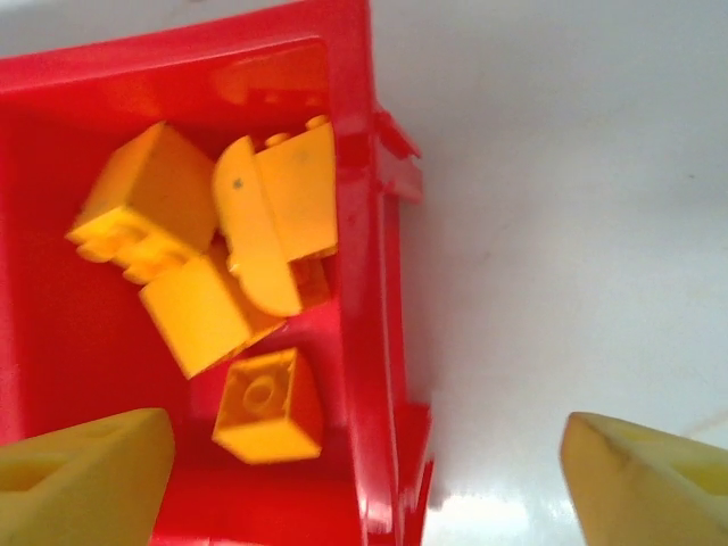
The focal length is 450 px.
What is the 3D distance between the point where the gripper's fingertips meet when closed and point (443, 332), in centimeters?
8.6

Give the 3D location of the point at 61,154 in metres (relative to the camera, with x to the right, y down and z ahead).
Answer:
(-0.097, -0.038, 0.143)

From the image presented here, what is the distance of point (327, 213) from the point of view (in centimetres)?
14.5

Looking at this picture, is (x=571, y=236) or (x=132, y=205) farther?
(x=571, y=236)

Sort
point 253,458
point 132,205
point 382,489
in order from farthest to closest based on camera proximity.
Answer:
point 253,458 → point 132,205 → point 382,489

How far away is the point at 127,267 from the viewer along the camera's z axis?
16.7cm

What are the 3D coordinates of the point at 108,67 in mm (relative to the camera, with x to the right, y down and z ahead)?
(-64, -52, 112)

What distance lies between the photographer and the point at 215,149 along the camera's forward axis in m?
0.16

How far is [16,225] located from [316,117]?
0.10 metres

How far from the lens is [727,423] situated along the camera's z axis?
15.0 centimetres

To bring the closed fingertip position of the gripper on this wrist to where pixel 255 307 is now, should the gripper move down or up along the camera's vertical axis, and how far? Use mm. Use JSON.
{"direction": "up", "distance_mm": 21}

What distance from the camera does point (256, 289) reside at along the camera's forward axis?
154mm

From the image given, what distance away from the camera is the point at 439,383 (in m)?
0.18

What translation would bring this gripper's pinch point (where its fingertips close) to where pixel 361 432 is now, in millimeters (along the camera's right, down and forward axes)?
(-2, 4, 10)

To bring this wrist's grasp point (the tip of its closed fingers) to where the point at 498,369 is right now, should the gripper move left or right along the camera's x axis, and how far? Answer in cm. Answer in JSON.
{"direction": "right", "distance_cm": 5.1}

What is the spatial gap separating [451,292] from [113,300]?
0.411ft

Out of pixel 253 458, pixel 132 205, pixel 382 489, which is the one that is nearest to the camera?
pixel 382 489

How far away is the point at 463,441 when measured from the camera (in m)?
0.17

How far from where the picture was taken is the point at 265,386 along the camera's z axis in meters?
0.17

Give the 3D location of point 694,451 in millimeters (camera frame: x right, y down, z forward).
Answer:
(55, 29, 73)

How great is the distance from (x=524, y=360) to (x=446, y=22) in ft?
0.42

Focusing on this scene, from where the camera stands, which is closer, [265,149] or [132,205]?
[132,205]

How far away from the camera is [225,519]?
16.6cm

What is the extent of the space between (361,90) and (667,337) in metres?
0.14

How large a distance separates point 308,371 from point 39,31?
0.21 metres

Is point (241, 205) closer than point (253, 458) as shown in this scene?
Yes

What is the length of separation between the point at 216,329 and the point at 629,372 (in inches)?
5.81
